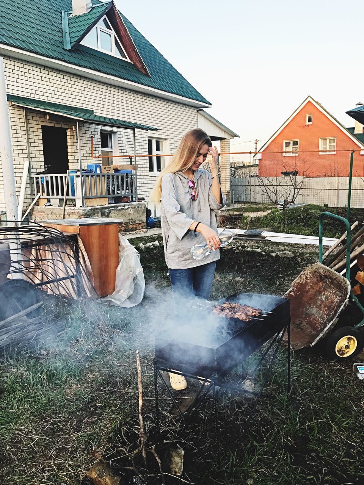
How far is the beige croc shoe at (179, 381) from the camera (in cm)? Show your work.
Edge pixels: (169, 381), (186, 381)
True span parallel to the image plane ≈ 13.7 cm
Span in the image = 186 − 169 = 17 px
Focal length ≈ 370 px
Depth = focal length × true span / span in the image = 370 × 13.7 / 17 = 298.2 cm
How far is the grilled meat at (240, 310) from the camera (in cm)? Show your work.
Edge pixels: (213, 306), (260, 316)
True span parallel to the image plane ≈ 33.4 cm
Span in the image = √((260 − 213)² + (316 − 306)²) = 48 px
Depth = focal length × true span / span in the image = 370 × 33.4 / 48 = 257.5 cm
